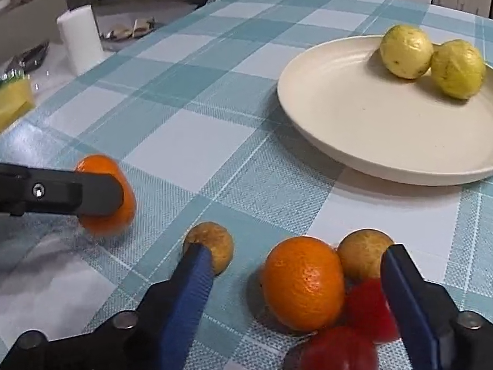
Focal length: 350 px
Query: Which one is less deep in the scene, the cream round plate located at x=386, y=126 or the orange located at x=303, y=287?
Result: It looks like the orange is nearer.
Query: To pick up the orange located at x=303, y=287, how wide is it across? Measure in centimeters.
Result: I'd put it at 3.2 centimeters.
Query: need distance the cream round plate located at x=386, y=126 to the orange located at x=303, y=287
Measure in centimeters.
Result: Looks like 15.7 centimeters.
